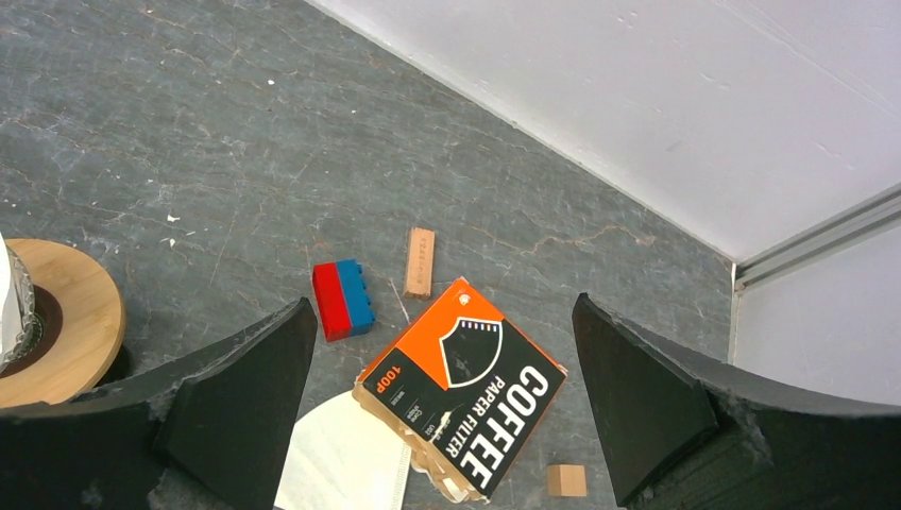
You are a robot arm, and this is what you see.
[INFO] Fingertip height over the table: 0.283 m
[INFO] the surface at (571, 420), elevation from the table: 0.000 m
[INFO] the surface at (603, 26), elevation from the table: 0.157 m
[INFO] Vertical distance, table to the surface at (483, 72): 0.028 m
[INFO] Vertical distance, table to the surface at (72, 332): 0.095 m
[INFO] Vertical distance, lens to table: 0.417 m
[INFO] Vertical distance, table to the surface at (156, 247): 0.000 m
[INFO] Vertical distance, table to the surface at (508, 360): 0.054 m
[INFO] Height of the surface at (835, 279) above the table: 0.095 m
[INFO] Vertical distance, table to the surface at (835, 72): 0.236 m
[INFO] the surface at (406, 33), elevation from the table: 0.018 m
